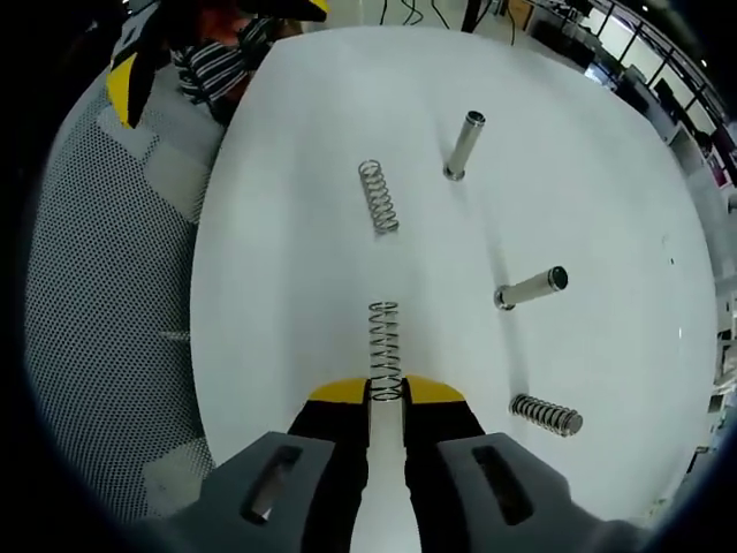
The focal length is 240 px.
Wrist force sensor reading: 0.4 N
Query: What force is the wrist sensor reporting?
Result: 0.4 N
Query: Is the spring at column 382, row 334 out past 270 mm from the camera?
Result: no
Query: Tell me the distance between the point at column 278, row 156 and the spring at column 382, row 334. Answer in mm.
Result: 165 mm
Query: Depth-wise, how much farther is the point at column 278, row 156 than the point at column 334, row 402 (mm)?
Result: 93 mm
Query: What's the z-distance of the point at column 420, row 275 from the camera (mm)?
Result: 149 mm
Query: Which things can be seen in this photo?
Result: A white table with metal springs and upright metal pins on it, gripper jaws with yellow tips, and a grey mesh surface at the left.
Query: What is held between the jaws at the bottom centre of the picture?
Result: A metal spring
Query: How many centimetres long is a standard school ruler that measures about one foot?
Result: A standard one-foot school ruler is about 30 centimetres long.
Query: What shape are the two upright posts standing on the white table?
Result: They are slim cylinders with a wider rim at the base.
